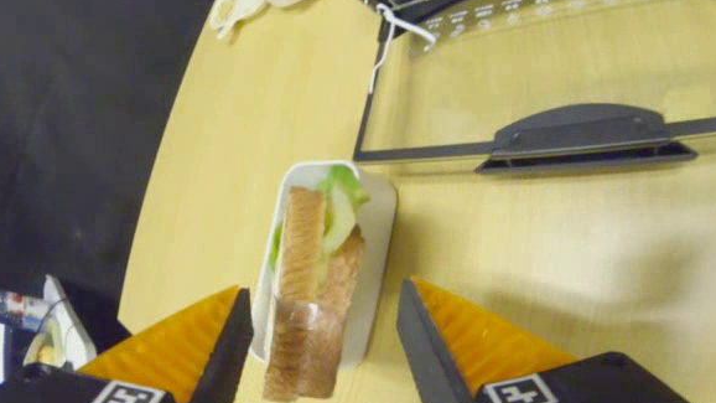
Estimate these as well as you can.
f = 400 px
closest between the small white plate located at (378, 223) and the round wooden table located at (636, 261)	The round wooden table.
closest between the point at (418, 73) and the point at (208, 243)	The point at (418, 73).
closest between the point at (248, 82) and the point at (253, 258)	The point at (253, 258).
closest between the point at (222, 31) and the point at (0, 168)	The point at (222, 31).
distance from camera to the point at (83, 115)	77 centimeters.
